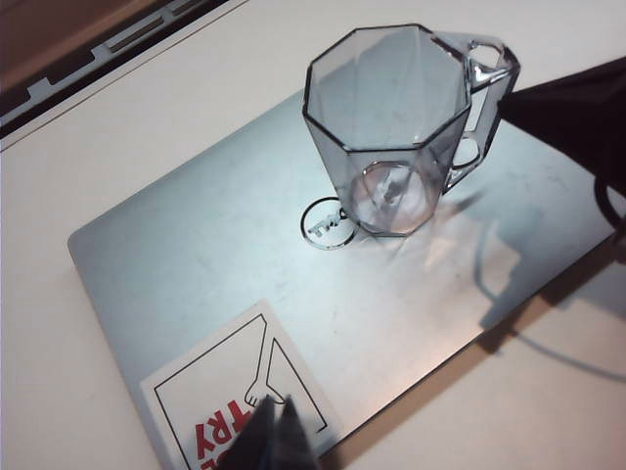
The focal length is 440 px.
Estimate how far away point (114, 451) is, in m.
0.276
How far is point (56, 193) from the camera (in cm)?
37.6
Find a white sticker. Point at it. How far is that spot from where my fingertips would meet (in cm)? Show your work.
Where the fingertips would meet: pixel (277, 414), depth: about 9.5 cm
White sticker: pixel (202, 396), depth: about 26.2 cm
Forward = object depth - fingertip depth = 26.2 - 9.5 = 16.7 cm
Right of the fingertips: about -6.0 cm
Down from the fingertips: about 5.6 cm
Distance = sqrt(forward^2 + right^2 + down^2) = sqrt(16.7^2 + (-6.0)^2 + 5.6^2) = 18.6 cm
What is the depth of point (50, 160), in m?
0.394
